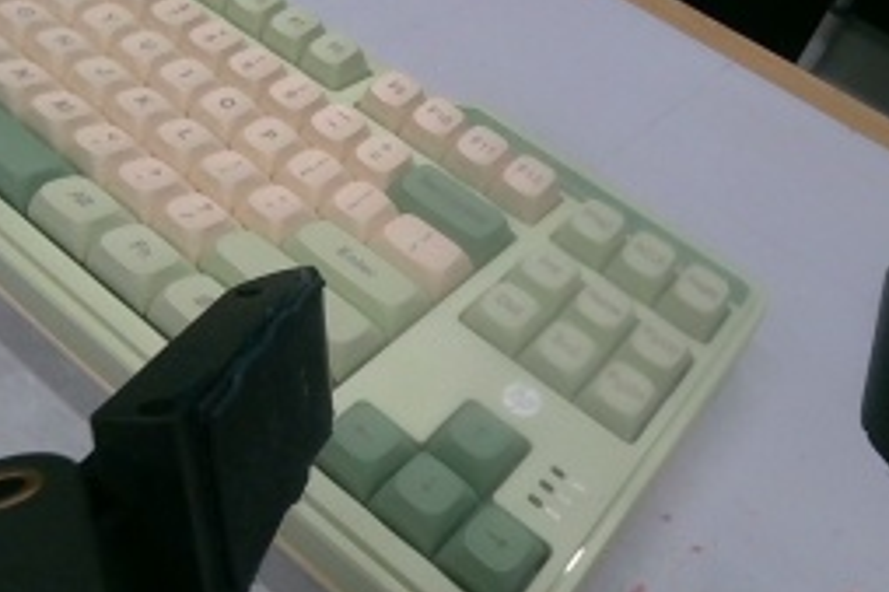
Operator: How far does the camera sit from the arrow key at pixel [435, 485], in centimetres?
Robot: Maybe 16.6 cm.
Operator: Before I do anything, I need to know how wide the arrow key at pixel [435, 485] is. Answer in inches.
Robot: About 0.7 in across.
